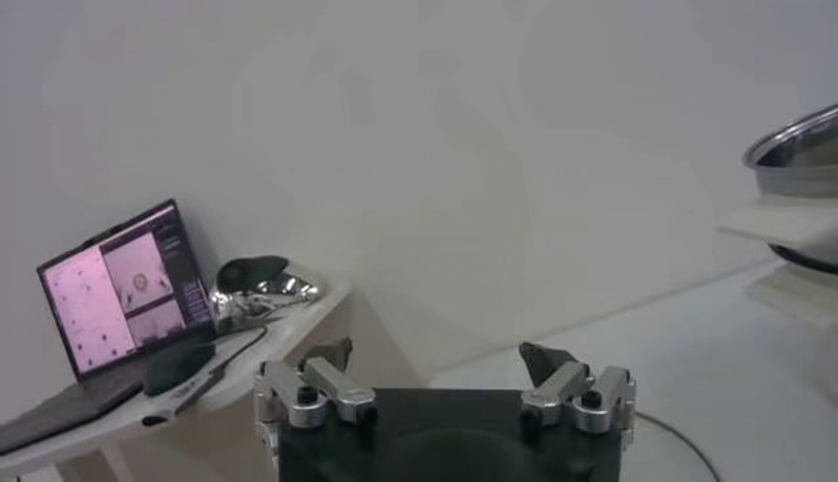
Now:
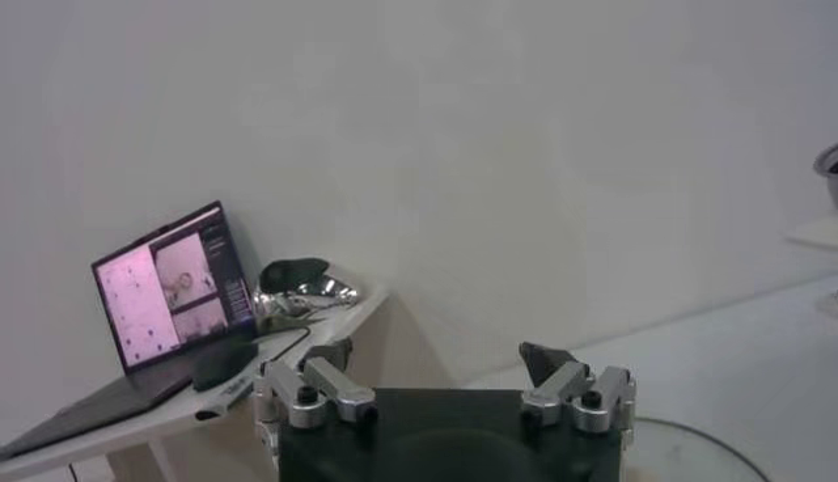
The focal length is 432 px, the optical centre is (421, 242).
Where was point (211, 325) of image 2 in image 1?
[168, 327]
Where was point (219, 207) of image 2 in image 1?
[173, 205]
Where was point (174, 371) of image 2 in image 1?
[125, 376]
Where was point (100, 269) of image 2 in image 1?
[46, 272]
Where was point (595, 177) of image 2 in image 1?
[550, 170]
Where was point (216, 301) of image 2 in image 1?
[173, 303]
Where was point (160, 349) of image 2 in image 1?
[114, 353]
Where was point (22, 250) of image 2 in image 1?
out of view
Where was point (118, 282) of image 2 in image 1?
[67, 285]
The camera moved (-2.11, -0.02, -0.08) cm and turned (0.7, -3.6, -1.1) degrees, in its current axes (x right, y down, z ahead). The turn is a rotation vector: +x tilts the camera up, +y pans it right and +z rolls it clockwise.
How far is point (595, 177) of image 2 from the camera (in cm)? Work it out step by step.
In image 1: (550, 170)
Lens distortion: small
With the camera's turn undone = (550, 170) rotated by (-0.7, 3.6, 1.1) degrees = (581, 177)
Shift in x = 581 - 595 = -14 px
Pixels from centre = 581 - 421 = 160 px
Depth = (focal length * move right - pixels from centre * move ahead) / shift = (432 * (-2.11) - 160 * (-0.08)) / (-14) = (-911.52 - (-12.8)) / (-14) = -898.72 / (-14) = 64.2 cm
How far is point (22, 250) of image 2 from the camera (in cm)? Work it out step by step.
In image 1: out of view, so can't triangulate
Depth by eye: about 101.8 cm
